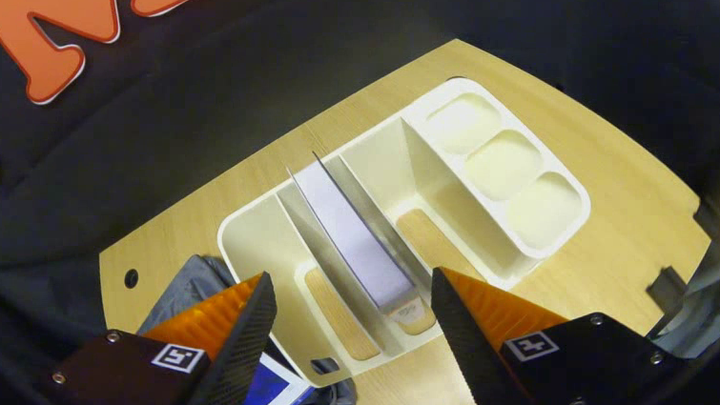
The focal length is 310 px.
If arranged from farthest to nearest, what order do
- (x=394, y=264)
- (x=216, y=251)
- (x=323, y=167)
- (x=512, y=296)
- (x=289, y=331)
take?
(x=216, y=251) → (x=289, y=331) → (x=323, y=167) → (x=394, y=264) → (x=512, y=296)

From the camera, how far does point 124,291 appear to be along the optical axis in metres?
0.530

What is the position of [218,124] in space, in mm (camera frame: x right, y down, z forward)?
(-258, -156, 500)

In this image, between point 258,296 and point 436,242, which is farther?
point 436,242

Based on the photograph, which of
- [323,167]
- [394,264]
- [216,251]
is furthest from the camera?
[216,251]

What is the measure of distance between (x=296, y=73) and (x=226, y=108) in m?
0.145

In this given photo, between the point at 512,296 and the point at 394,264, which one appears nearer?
the point at 512,296

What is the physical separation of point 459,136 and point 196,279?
47.2 centimetres

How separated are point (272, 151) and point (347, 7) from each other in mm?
356

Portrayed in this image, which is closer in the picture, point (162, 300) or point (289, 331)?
point (289, 331)

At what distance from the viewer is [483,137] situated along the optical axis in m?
0.304

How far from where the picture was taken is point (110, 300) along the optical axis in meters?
0.527

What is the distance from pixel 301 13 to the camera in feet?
1.302

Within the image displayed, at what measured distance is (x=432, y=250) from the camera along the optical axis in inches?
16.62

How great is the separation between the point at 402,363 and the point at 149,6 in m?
0.634

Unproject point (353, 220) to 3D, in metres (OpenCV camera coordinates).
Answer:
(-0.005, 0.015, 0.224)

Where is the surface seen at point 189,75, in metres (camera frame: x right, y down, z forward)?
(-0.266, -0.215, 0.383)

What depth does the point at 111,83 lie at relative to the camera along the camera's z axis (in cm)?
30.8

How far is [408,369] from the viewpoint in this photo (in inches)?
13.70

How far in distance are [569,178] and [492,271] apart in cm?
17.4

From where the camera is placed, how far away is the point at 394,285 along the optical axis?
0.629 feet

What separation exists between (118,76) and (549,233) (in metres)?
0.593

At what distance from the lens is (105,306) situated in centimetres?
52.1
